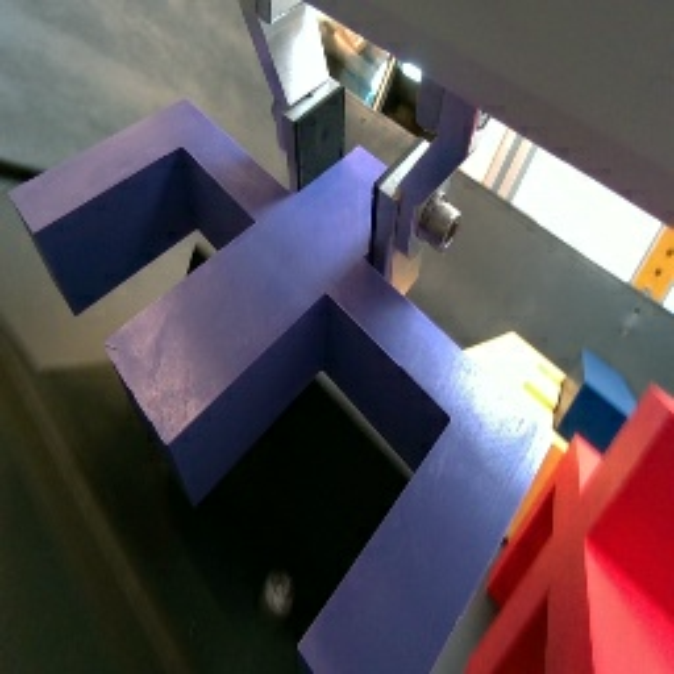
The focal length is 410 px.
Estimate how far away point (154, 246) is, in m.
0.216
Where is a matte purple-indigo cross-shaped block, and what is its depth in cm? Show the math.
Location: (214, 362)
Opposite edges: (171, 461), (418, 311)
Span in the image = √((418 - 171)² + (461 - 311)²) = 289 px
Actual span ≈ 9.6 cm
Distance from the camera = focal length × actual span / span in the image = 410 × 9.6 / 289 = 13.6 cm
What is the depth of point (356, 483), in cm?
14.3
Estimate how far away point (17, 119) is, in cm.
24.0
